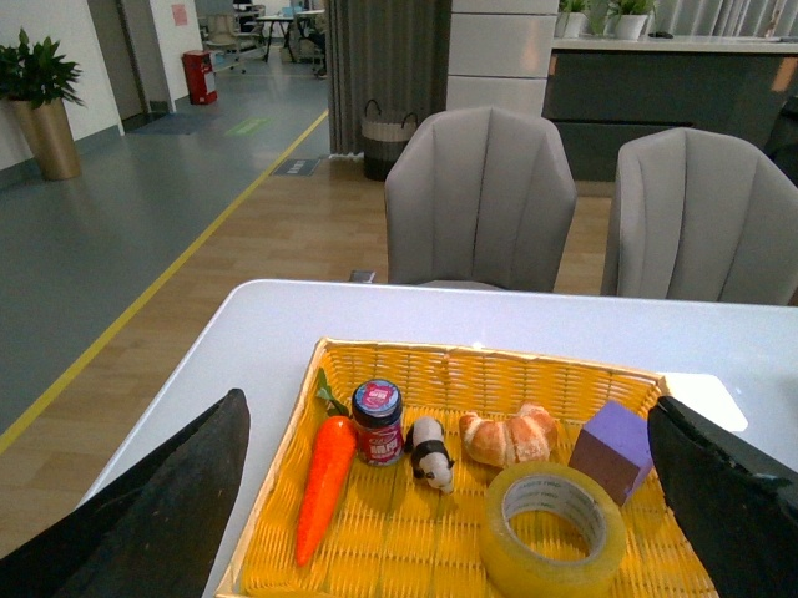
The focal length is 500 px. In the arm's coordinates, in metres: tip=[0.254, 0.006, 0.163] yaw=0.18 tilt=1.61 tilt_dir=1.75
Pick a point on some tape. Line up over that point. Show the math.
Tape: at (555, 532)
Spot straight below the gripper: below the picture
Offset right in the picture ≈ 0.139 m
Offset up in the picture ≈ 0.213 m
Picture right, in the arm's axes = (cos(yaw), sin(yaw)) = (cos(0.18), sin(0.18)) = (0.984, 0.179)
Picture up, in the arm's axes = (-sin(yaw), cos(yaw)) = (-0.179, 0.984)
Move = offset right × picture right + offset up × picture up = 0.139 × (0.984, 0.179) + 0.213 × (-0.179, 0.984) = (0.099, 0.234) m
New position = tip + move = (0.254, 0.006) + (0.099, 0.234) = (0.353, 0.240) m
Distance to move = √(0.099² + 0.234²) = 0.254 m
Lined up already (within 0.02 m)? 0.254 ≥ 0.02, so no
